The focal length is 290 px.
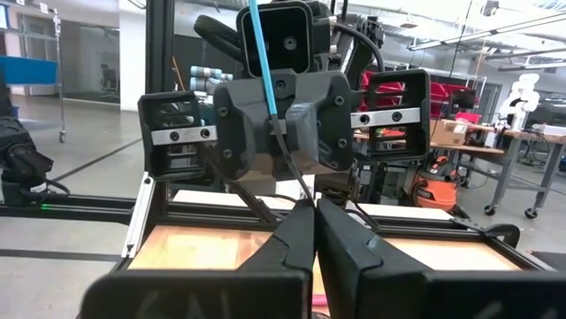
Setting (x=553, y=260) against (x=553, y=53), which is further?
(x=553, y=53)

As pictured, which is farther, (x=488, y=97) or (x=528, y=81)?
(x=488, y=97)

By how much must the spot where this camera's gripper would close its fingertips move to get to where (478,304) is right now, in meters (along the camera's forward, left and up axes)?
(-0.074, -0.014, 0.000)

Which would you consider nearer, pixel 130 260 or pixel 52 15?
pixel 130 260

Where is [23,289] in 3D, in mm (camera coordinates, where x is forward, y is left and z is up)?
(1442, 1327, -656)

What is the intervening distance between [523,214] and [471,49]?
287.4cm

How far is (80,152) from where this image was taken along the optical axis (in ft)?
11.03

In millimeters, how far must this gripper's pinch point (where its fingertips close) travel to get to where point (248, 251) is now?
419

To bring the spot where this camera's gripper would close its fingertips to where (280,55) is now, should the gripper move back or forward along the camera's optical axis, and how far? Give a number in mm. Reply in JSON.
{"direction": "forward", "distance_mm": 95}

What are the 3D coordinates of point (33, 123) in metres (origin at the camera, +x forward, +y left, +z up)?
(3.650, 3.247, 0.462)

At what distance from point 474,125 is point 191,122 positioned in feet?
12.07

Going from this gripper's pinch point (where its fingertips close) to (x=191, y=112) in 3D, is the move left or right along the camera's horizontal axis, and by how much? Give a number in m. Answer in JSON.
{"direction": "left", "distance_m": 0.077}

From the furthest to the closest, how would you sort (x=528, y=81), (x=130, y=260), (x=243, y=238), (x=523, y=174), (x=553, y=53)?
(x=553, y=53) → (x=523, y=174) → (x=528, y=81) → (x=243, y=238) → (x=130, y=260)

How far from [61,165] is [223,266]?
3.33 m

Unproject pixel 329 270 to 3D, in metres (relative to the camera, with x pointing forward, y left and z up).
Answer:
(0.082, -0.013, -0.032)

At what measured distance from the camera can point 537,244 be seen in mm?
2498

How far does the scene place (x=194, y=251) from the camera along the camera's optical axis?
1.574 ft

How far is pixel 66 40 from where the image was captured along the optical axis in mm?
4714

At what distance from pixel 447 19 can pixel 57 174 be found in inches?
218.83

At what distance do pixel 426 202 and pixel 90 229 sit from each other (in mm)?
2835

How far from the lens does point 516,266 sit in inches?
21.84

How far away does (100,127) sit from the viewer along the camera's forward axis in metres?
4.69

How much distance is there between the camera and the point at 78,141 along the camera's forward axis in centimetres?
380.6

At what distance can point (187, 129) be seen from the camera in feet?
0.65

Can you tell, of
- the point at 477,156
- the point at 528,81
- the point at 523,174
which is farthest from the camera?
the point at 523,174

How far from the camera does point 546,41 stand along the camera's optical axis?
454.4cm

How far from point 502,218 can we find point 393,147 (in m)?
3.62
